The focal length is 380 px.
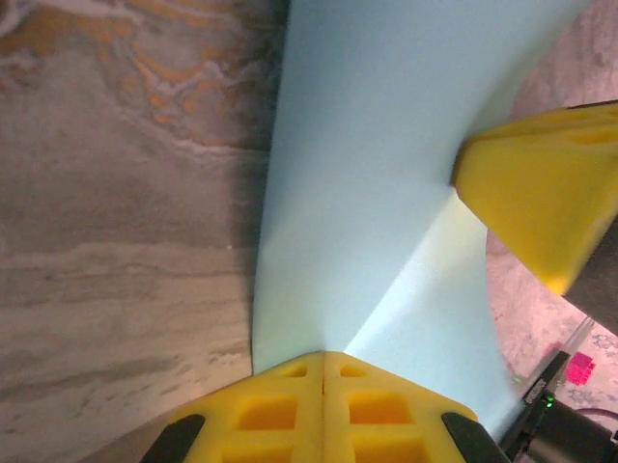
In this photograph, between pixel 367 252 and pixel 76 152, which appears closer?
pixel 76 152

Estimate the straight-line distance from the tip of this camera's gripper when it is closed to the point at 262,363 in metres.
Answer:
0.02

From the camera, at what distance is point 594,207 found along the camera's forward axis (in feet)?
0.25

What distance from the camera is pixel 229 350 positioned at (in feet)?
0.23

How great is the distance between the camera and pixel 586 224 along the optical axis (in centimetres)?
7.8

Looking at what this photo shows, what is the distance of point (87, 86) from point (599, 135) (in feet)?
0.33

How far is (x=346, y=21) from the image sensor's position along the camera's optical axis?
0.06m

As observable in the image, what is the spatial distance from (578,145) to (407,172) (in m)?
0.04

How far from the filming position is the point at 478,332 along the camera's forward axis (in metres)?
0.18

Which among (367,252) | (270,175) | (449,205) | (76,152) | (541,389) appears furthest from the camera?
(541,389)

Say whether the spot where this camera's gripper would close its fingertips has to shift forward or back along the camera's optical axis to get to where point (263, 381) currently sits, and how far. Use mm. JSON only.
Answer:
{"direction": "back", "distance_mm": 18}

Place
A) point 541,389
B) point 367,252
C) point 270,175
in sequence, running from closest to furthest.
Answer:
1. point 270,175
2. point 367,252
3. point 541,389

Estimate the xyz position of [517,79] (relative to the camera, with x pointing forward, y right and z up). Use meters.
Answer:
(0.113, 0.061, 0.046)

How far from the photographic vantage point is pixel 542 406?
0.36 metres

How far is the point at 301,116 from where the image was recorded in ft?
0.21

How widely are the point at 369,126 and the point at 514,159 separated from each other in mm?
39

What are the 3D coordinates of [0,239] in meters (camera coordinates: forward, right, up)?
(0.041, -0.034, -0.001)

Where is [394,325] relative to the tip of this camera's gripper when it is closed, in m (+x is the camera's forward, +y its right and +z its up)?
(0.022, 0.023, 0.007)

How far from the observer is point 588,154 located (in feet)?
0.25

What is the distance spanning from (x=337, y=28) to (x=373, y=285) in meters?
0.06

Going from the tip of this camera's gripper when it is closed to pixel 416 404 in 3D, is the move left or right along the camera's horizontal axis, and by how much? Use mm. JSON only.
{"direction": "right", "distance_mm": 17}

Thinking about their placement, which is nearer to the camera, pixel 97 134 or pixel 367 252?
pixel 97 134

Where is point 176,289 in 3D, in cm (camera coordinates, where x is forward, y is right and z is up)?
(5.9, -2.1, -0.9)

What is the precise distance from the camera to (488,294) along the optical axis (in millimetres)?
168

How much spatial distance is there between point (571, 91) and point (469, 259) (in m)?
0.08

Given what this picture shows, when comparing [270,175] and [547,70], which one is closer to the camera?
[270,175]
